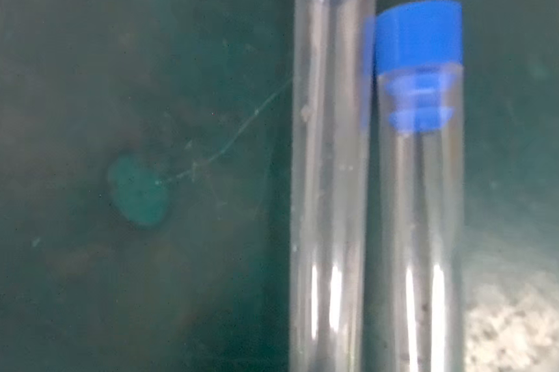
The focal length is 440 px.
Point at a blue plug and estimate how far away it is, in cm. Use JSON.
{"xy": [418, 32], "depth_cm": 7.9}
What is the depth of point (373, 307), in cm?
9.0
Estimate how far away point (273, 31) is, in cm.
8.7
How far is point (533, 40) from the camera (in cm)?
8.4
